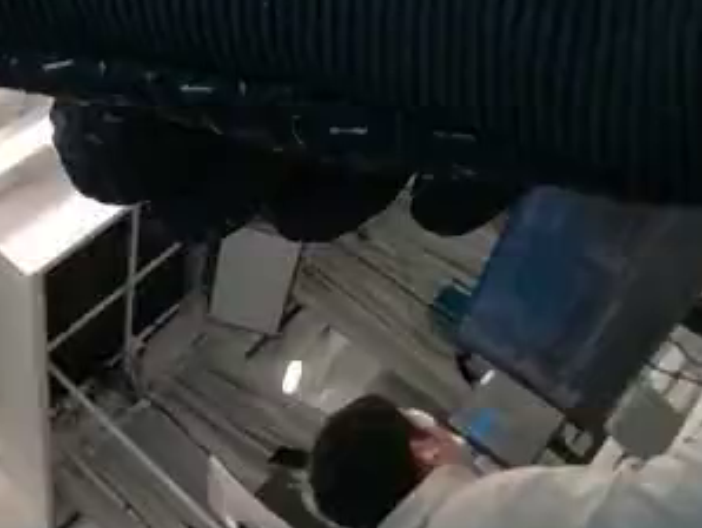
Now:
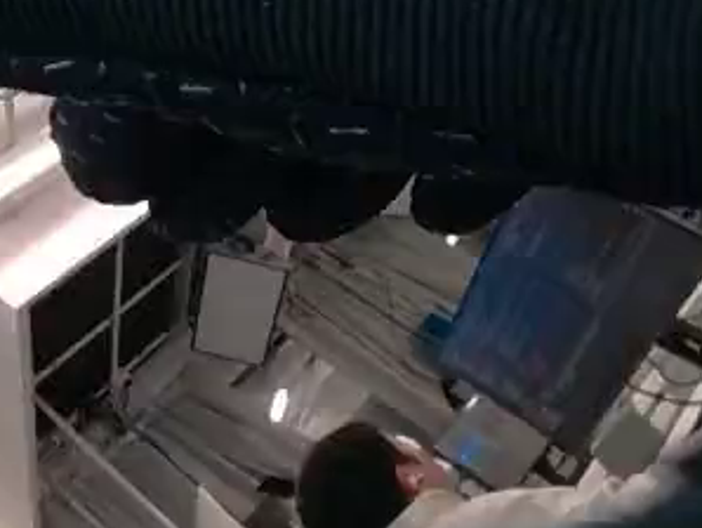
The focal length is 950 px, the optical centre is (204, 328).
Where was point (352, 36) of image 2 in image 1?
on the gripper
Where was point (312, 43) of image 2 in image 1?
on the gripper
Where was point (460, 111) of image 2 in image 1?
on the gripper
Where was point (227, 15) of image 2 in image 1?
on the gripper
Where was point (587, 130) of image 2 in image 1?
on the gripper
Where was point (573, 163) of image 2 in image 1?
on the gripper
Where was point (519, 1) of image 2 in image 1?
on the gripper
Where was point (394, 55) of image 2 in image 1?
on the gripper
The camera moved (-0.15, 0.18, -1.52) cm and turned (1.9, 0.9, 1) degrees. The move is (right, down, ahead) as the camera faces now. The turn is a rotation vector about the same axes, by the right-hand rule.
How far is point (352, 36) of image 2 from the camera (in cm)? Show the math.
Match in image 1: it moves with the camera, so can't triangulate
Depth ≈ 6.6 cm
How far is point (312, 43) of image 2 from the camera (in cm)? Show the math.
Match in image 1: it moves with the camera, so can't triangulate
Depth ≈ 6.7 cm
